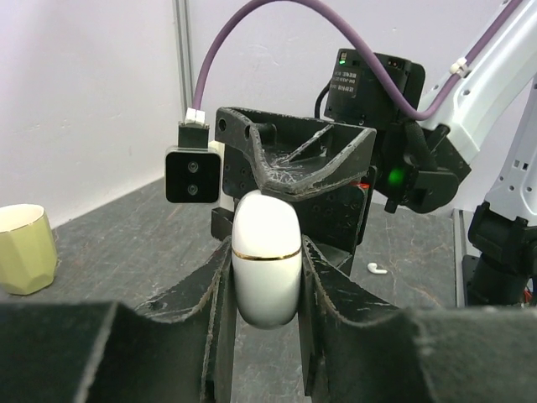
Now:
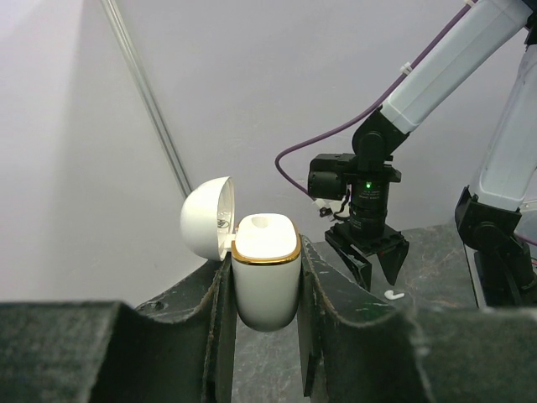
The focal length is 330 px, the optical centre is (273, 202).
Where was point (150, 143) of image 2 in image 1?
[163, 12]
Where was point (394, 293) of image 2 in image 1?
[377, 267]
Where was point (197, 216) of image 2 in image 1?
moved
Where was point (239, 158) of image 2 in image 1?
[258, 70]
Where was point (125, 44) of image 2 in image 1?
out of view
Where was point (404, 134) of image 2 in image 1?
moved
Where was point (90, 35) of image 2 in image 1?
out of view
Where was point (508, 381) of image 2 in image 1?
on the gripper
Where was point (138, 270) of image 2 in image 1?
[110, 151]
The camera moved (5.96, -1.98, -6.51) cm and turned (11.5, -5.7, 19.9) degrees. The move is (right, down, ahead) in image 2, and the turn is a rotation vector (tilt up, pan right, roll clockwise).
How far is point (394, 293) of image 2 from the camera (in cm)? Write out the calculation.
In image 1: (377, 267)
Lens distortion: small
With the camera's turn undone = (377, 267) rotated by (-11.5, 5.7, -19.9) degrees = (450, 292)
Disparity in x = 450 − 394 = 56 px
Pixels from centre = 450 − 273 = 177 px
Depth = (focal length × move right − pixels from centre × move ahead) / disparity = (330 × 5.96 − 177 × (-6.51)) / 56 = (1966.8 − (-1152.27)) / 56 = 3119.07 / 56 = 55.7 cm
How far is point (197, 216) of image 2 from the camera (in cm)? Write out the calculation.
In image 1: it moved, so can't triangulate
Depth by eye ≈ 10.7 cm
